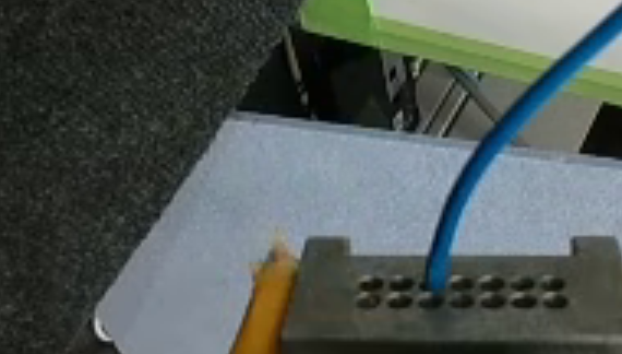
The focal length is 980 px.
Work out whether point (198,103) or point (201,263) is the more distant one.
Point (201,263).
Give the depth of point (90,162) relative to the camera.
41.7 cm.
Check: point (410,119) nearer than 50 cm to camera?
No.
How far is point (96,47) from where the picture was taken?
41.8 cm.
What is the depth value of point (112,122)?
42.2 cm.
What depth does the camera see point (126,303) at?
75.5 cm.
